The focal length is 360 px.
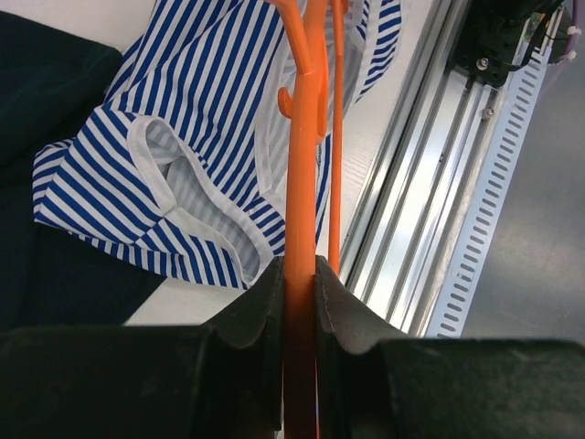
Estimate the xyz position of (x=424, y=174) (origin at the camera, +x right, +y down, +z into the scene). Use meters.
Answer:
(0.138, -0.049, 0.385)

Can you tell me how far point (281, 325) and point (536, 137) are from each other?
0.442 meters

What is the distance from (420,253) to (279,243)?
6.44 inches

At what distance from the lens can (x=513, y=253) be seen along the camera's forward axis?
0.397 metres

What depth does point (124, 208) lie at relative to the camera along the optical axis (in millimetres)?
238

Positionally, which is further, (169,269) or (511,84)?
(511,84)

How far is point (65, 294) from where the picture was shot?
283mm

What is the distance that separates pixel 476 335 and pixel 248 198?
11.15 inches

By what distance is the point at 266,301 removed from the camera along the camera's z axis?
9.6 centimetres

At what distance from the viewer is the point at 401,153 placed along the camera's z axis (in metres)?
0.381

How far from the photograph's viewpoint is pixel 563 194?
41.4 centimetres

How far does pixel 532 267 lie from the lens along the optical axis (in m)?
0.401

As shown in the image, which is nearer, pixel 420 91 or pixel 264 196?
pixel 264 196

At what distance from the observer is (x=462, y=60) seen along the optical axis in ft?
1.284

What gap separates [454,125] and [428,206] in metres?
0.102

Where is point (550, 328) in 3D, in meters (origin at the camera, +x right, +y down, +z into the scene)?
(0.287, 0.123, 0.400)

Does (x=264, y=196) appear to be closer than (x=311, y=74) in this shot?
No

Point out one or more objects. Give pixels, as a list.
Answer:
- hanger [302, 137]
